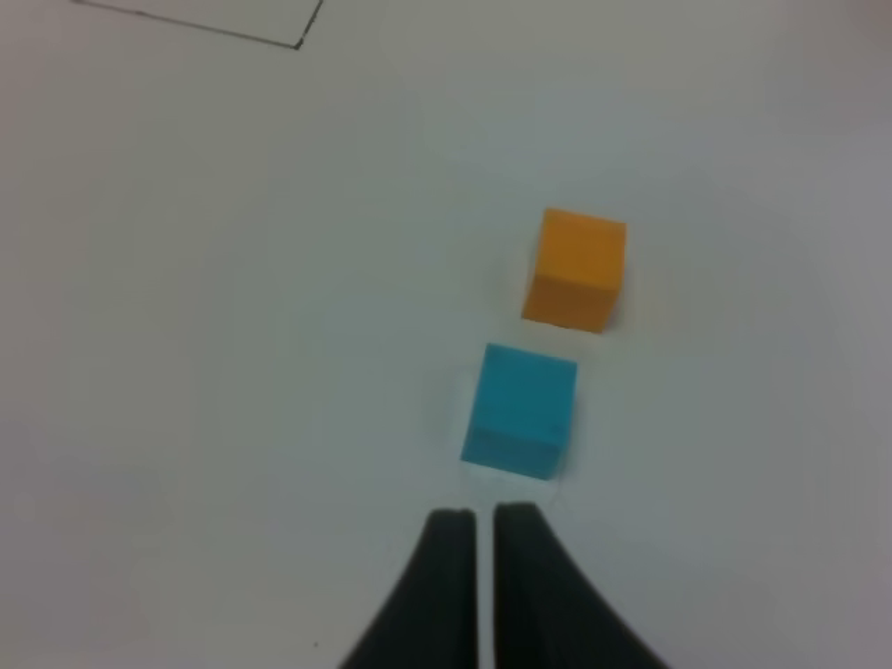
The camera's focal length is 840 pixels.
the orange block at (x=580, y=258) offset from fingertips along pointing direction (centimetres): 27.4
the matte light blue cube at (x=519, y=431) L/R of the fingertips: right
the orange block at (x=580, y=258) left/right of gripper: right
